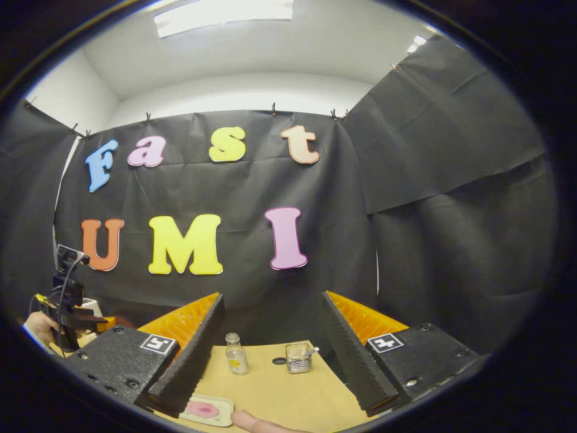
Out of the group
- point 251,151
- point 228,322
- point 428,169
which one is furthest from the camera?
point 251,151

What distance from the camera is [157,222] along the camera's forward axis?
754 millimetres

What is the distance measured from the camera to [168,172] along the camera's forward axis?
0.81 m

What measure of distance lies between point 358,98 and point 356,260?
164.3 cm

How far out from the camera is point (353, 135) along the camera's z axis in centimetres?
103.5

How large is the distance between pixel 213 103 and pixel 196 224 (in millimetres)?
1017

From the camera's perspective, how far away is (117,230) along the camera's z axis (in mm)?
672

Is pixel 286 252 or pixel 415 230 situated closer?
pixel 415 230

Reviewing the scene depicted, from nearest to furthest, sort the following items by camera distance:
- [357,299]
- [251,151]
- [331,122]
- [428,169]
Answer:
[428,169]
[357,299]
[251,151]
[331,122]

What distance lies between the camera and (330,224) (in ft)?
2.99

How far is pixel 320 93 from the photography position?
1346 millimetres

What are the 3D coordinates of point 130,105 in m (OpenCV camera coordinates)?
(-1.382, -1.171, 1.007)

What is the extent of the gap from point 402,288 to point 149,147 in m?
1.49

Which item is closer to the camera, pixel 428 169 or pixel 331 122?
pixel 428 169

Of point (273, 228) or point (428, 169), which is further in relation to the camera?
point (273, 228)

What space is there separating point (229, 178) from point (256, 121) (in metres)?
0.46

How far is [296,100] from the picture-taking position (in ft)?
4.00

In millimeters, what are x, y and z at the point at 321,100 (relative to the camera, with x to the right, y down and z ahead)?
(296, -1061, 1290)

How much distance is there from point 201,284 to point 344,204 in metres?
0.80

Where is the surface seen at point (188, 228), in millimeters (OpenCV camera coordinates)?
(-446, 62, 785)

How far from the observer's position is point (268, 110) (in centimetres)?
106.5

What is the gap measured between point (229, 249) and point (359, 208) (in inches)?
26.24

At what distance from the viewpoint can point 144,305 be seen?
2.033ft
